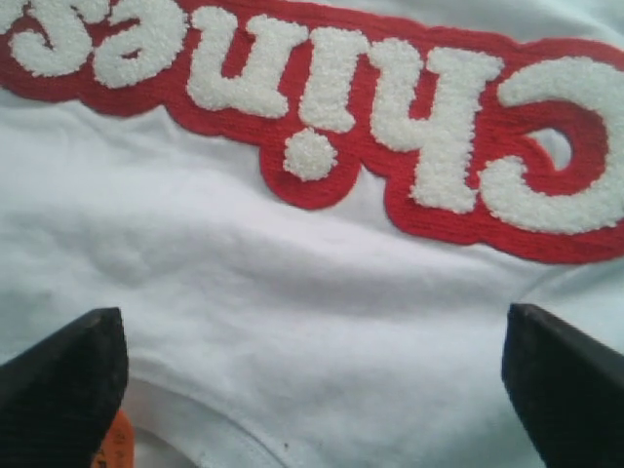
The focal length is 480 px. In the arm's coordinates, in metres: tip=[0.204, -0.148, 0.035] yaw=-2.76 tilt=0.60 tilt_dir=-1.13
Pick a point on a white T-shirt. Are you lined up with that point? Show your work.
White T-shirt: at (292, 283)
Going straight down, the gripper lands at: (320, 337)
Offset right in the picture ~ -0.010 m
Offset up in the picture ~ 0.018 m
Picture right, in the arm's axes = (cos(yaw), sin(yaw)) = (cos(-2.76), sin(-2.76)) = (-0.928, -0.372)
Picture up, in the arm's axes = (-sin(yaw), cos(yaw)) = (0.372, -0.928)
Move = offset right * picture right + offset up * picture up = -0.010 * (-0.928, -0.372) + 0.018 * (0.372, -0.928) = (0.016, -0.013) m
Target = tip + move = (0.204, -0.148) + (0.016, -0.013) = (0.220, -0.161) m
Distance to move = sqrt(0.016**2 + (-0.013)**2) = 0.021 m
Lined up (within 0.02 m)? 0.021 >= 0.02, so no
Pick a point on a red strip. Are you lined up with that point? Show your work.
Red strip: at (343, 161)
Going straight down, the gripper lands at: (320, 337)
Offset right in the picture ~ 0.009 m
Offset up in the picture ~ 0.065 m
Picture right, in the arm's axes = (cos(yaw), sin(yaw)) = (cos(-2.76), sin(-2.76)) = (-0.928, -0.372)
Picture up, in the arm's axes = (-sin(yaw), cos(yaw)) = (0.372, -0.928)
Move = offset right * picture right + offset up * picture up = 0.009 * (-0.928, -0.372) + 0.065 * (0.372, -0.928) = (0.016, -0.064) m
Target = tip + move = (0.204, -0.148) + (0.016, -0.064) = (0.220, -0.212) m
Distance to move = sqrt(0.016**2 + (-0.064)**2) = 0.066 m
Lined up (within 0.02 m)? 0.066 >= 0.02, so no
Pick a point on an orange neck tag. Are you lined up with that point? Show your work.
Orange neck tag: at (116, 443)
Going straight down, the gripper lands at: (320, 337)
Offset right in the picture ~ -0.060 m
Offset up in the picture ~ -0.030 m
Picture right, in the arm's axes = (cos(yaw), sin(yaw)) = (cos(-2.76), sin(-2.76)) = (-0.928, -0.372)
Picture up, in the arm's axes = (-sin(yaw), cos(yaw)) = (0.372, -0.928)
Move = offset right * picture right + offset up * picture up = -0.060 * (-0.928, -0.372) + (-0.030) * (0.372, -0.928) = (0.045, 0.050) m
Target = tip + move = (0.204, -0.148) + (0.045, 0.050) = (0.249, -0.098) m
Distance to move = sqrt(0.045**2 + 0.050**2) = 0.067 m
Lined up (within 0.02 m)? 0.067 >= 0.02, so no
